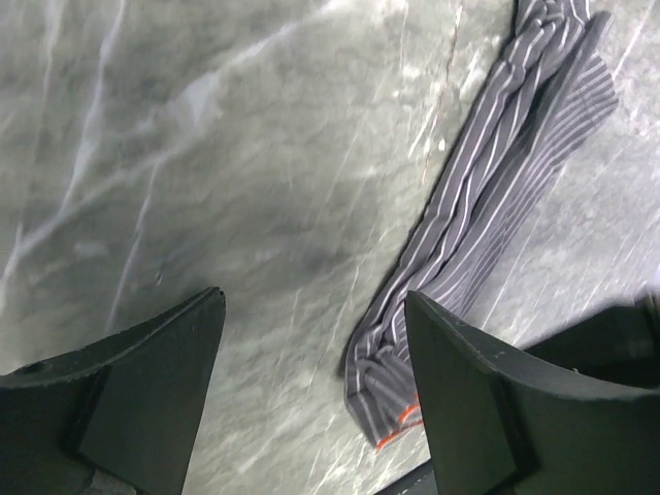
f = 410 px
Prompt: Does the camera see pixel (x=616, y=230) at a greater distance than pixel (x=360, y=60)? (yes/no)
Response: Yes

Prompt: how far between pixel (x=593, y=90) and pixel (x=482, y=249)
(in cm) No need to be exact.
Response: 11

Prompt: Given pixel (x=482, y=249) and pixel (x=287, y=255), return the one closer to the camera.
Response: pixel (x=287, y=255)

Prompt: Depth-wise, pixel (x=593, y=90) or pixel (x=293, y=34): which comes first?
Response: pixel (x=293, y=34)

